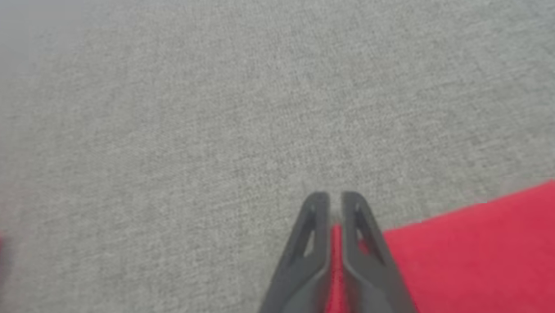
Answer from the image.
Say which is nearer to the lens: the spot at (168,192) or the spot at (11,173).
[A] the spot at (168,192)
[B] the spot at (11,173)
[A]
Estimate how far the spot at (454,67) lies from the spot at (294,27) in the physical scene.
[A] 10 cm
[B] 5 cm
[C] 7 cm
[C]
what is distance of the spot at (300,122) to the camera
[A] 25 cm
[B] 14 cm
[B]
